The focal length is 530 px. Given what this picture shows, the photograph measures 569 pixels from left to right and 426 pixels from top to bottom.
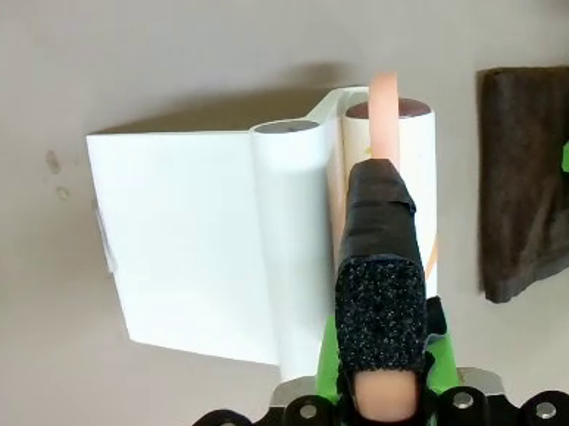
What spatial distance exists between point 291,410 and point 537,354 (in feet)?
1.32

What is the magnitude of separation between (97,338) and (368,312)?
187 mm

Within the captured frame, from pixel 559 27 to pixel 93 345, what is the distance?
0.37 metres

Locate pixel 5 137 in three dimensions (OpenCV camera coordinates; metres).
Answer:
(-0.122, -0.030, 0.208)

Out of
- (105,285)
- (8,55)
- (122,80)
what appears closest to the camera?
(8,55)

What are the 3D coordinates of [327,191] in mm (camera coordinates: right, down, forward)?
(14, -7, 181)

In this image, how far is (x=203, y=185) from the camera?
0.20 meters

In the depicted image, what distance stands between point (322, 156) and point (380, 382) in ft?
0.29

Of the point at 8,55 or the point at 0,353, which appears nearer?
the point at 8,55

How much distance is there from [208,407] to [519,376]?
0.928 feet

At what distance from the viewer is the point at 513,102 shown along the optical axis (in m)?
0.32

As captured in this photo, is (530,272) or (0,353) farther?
(530,272)

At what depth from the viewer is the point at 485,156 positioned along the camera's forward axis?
0.33 m

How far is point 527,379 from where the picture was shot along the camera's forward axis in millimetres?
429

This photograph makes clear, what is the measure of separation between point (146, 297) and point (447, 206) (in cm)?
19.4

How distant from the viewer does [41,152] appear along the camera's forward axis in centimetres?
21.7

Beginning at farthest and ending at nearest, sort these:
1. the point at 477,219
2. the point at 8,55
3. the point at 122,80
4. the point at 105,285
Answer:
the point at 477,219 → the point at 105,285 → the point at 122,80 → the point at 8,55

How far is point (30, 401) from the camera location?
0.24 meters

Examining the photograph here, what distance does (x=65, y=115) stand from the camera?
0.715ft

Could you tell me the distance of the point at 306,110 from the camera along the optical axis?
0.876 feet

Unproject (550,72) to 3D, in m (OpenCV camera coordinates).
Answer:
(0.185, -0.097, 0.331)

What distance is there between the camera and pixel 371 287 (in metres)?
0.11

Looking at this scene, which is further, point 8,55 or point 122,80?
point 122,80
